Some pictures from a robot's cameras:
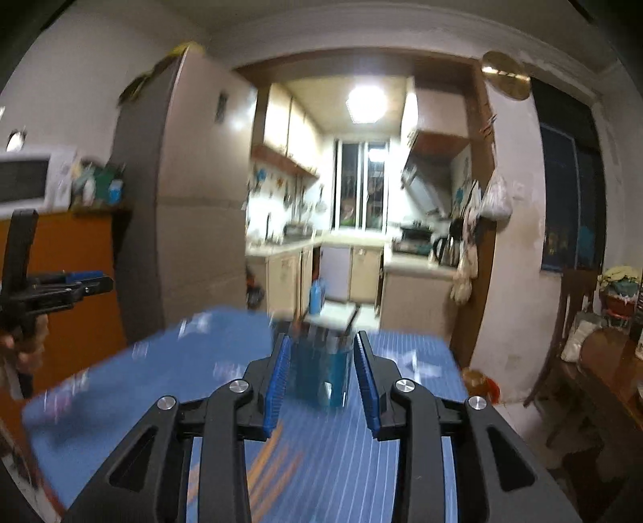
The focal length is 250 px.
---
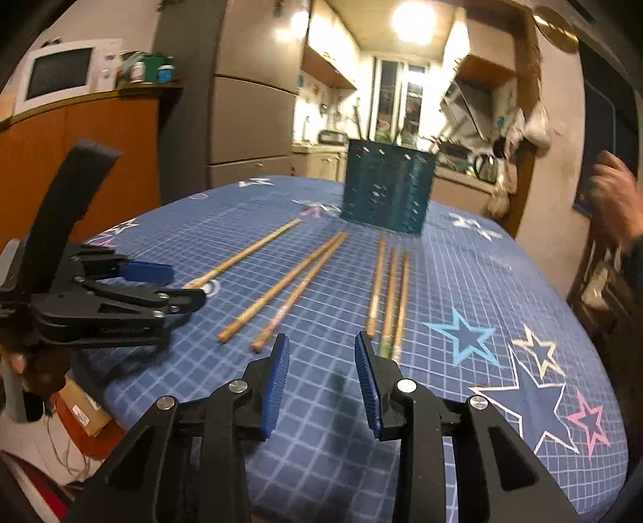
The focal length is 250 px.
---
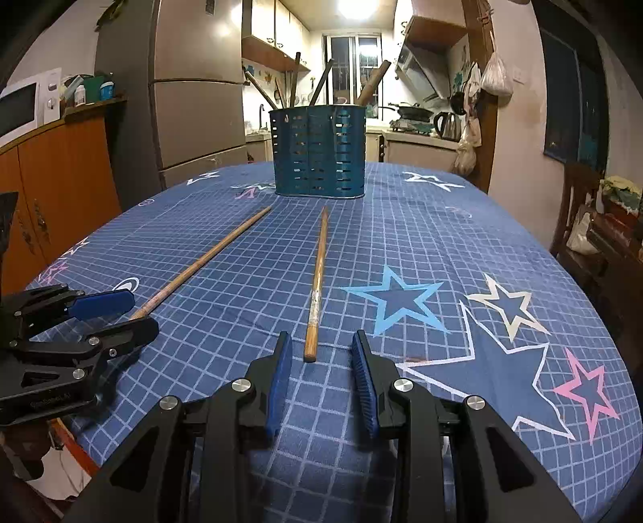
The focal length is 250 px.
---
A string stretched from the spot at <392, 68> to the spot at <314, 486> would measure 145 in.
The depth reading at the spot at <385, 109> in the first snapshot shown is 87 in.
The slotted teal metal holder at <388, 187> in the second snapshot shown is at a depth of 14 in.
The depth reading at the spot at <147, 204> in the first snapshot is 29 in.
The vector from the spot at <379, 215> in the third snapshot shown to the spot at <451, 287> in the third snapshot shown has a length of 6 in.
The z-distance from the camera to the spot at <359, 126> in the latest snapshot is 12 in.
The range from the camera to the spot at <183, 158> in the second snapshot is 32 in.
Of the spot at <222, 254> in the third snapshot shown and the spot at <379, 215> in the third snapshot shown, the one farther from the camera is the spot at <379, 215> in the third snapshot shown.
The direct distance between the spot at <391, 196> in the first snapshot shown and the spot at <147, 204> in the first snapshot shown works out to 121 in.
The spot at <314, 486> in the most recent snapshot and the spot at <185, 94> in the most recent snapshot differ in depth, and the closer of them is the spot at <314, 486> in the most recent snapshot.
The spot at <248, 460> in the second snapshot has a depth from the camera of 4 in.
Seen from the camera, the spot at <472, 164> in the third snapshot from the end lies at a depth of 47 in.
